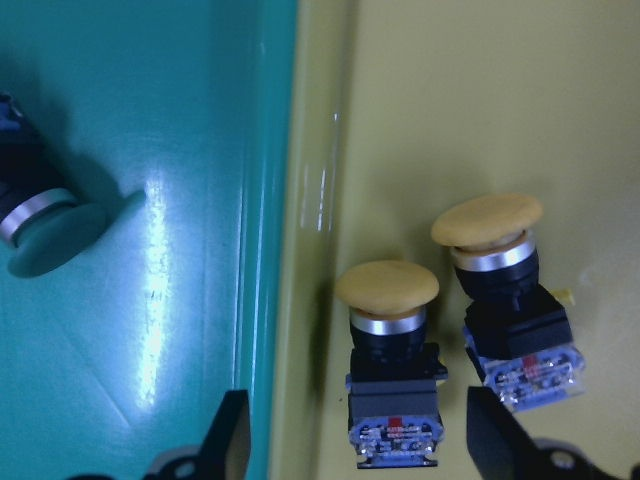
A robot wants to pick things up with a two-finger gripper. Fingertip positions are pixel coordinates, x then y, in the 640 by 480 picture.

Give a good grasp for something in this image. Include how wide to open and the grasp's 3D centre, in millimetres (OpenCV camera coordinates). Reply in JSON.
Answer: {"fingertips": [[400, 220], [592, 282]], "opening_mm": 80, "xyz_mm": [68, 4, 181]}

